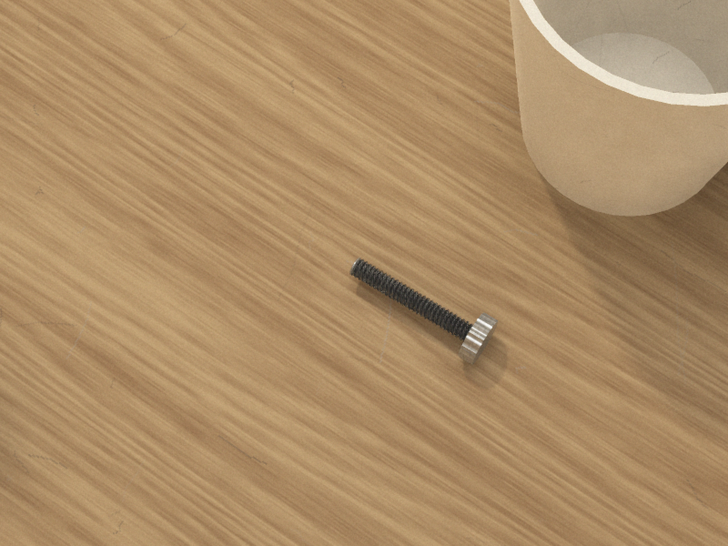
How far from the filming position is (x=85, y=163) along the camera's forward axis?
1.485 feet

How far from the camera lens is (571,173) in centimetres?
42.6

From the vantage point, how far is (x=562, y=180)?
0.437m

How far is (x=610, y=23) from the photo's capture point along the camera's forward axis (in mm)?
458

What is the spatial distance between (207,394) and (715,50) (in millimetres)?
180

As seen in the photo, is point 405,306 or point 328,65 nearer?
point 405,306

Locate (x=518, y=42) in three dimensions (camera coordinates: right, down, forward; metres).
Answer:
(0.040, -0.059, 0.389)

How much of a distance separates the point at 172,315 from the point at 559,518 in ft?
0.405

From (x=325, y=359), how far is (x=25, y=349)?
0.282 feet

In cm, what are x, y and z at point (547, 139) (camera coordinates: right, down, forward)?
(5.1, -3.7, 41.8)

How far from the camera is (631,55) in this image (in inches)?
18.12

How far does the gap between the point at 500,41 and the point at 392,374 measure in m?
0.112

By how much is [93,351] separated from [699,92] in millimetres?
196

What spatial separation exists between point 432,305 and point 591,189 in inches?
2.20

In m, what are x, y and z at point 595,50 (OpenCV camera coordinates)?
(0.071, -0.068, 0.461)

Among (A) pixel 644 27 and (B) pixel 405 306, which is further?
(A) pixel 644 27

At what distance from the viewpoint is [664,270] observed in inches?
17.32

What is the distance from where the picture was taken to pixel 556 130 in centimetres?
40.4

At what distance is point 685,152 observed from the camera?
1.266ft

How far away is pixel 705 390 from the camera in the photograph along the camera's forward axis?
16.82 inches
